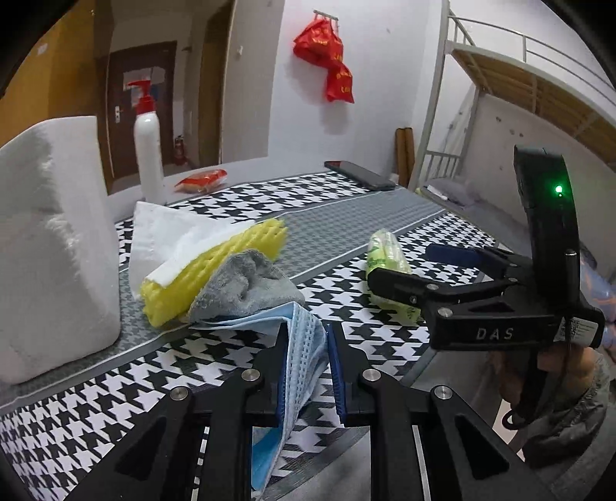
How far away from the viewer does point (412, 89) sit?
1.645 metres

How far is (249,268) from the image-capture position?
13.7 centimetres

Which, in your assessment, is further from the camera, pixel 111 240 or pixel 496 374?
pixel 111 240

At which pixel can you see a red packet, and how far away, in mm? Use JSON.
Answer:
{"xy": [200, 181], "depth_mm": 333}

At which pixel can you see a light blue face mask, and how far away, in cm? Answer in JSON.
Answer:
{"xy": [270, 322], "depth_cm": 11.7}

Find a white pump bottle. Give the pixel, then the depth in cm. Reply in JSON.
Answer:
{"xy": [148, 154], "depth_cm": 23.6}

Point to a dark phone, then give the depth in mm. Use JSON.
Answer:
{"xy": [360, 175], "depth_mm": 453}

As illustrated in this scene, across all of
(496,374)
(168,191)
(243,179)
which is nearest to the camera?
(496,374)

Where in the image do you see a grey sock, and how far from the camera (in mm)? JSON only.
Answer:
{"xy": [250, 285], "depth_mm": 140}

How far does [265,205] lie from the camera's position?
32.0cm

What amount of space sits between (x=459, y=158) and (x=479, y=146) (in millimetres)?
247

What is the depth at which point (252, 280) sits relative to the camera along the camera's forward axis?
0.463 ft

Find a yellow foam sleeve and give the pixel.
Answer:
(216,266)

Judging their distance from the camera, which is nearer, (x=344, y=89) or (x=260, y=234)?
(x=260, y=234)

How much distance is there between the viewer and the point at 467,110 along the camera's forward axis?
1.401 m

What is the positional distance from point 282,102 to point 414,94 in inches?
59.70

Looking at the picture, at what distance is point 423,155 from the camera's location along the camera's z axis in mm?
1183

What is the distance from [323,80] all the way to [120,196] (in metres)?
1.423

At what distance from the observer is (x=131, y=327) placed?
0.478 ft

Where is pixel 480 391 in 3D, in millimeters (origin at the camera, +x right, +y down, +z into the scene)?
(134, 96, 132)

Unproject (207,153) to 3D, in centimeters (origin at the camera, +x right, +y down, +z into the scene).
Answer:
(-119.3, -134.9, 236.2)

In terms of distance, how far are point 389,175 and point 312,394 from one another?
2.388 metres

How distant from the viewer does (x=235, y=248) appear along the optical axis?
0.141 m
